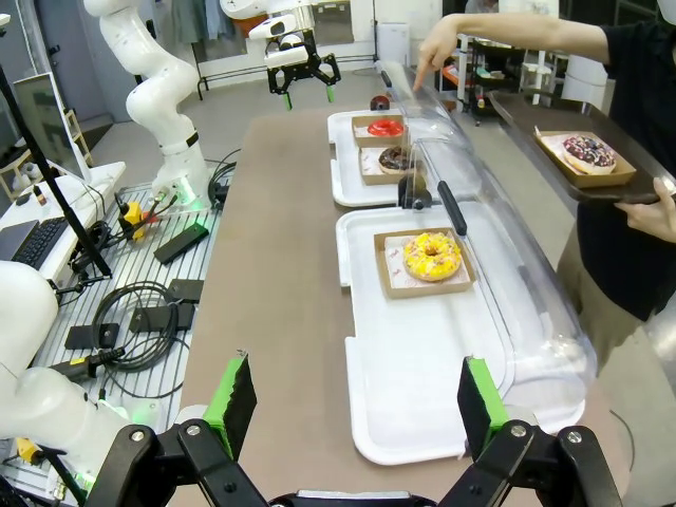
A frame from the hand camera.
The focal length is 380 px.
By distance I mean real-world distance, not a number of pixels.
Calculate the distance from point [341, 143] to point [338, 378]. Approx. 0.641 meters.
Tell me the distance from the viewpoint to point [341, 143]. Approx. 0.947 meters.
Where along the depth axis is point [31, 88], counting from the camera? Approx. 0.796 meters.
Point [231, 200] is less than 1 meter from camera, true? Yes.
Camera-to-point [488, 102] range? Approx. 2.921 meters.
Going by depth from the camera, is point [73, 114] the nearer one relative to point [561, 372]? No.
